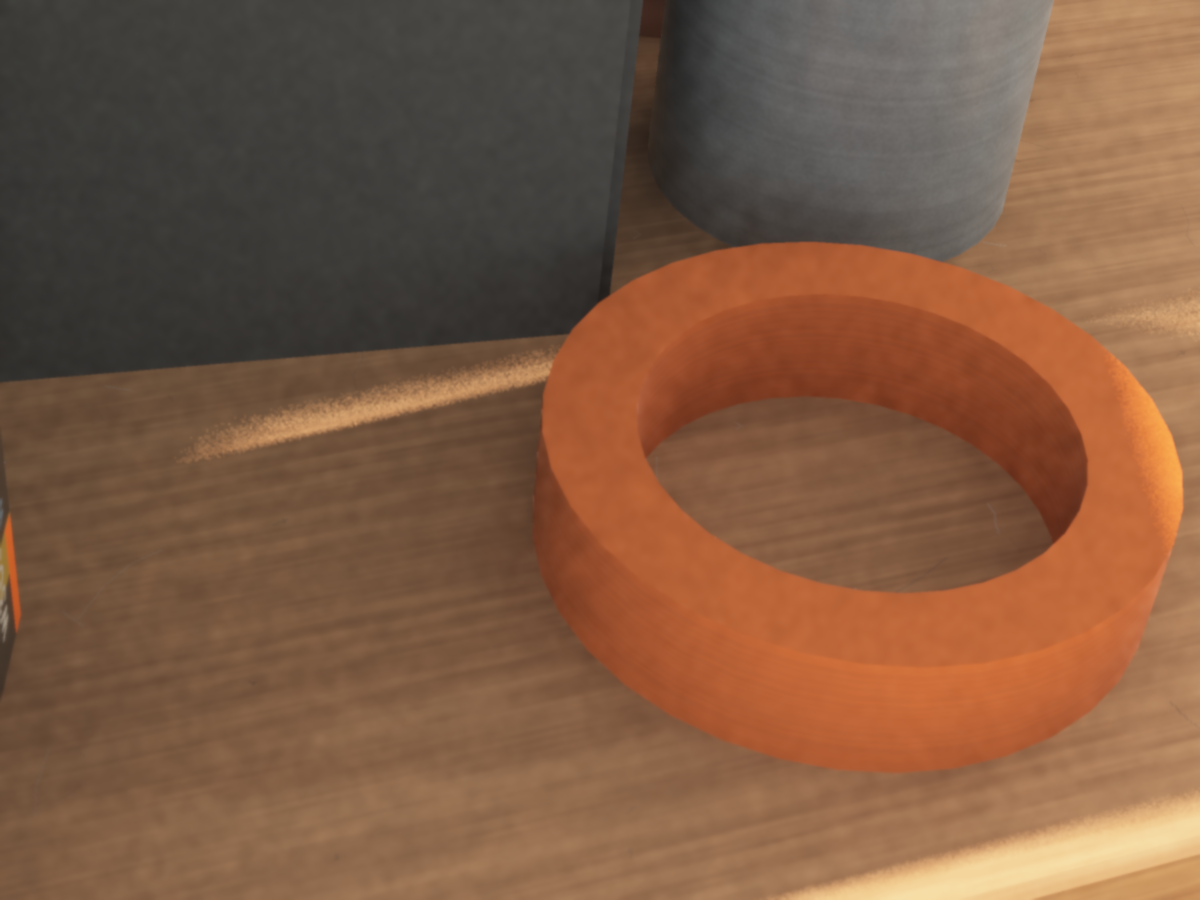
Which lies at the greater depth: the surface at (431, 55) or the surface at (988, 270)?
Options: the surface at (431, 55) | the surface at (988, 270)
the surface at (988, 270)

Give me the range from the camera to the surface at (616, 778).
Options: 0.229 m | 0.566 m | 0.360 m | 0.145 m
0.360 m

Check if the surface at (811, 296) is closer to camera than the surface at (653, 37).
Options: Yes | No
Yes

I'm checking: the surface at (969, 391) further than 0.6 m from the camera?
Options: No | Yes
No

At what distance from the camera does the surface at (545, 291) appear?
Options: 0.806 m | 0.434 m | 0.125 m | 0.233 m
0.434 m

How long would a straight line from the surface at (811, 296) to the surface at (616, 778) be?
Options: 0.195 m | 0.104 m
0.104 m

